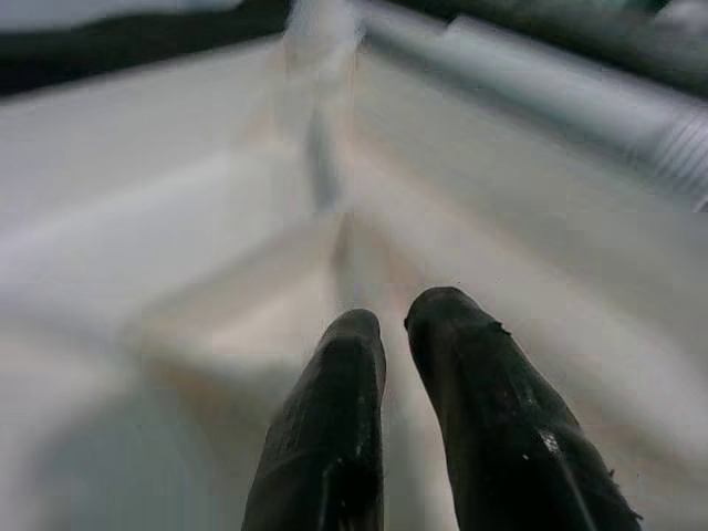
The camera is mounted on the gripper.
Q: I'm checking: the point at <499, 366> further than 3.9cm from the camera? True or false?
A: True.
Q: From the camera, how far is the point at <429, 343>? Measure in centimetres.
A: 8.5cm.
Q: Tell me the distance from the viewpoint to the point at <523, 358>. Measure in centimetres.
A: 7.1cm.
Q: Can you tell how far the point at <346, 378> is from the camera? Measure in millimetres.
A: 68mm.
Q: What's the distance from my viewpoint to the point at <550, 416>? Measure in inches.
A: 2.4in.
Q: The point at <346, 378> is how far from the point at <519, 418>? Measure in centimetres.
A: 2.5cm.
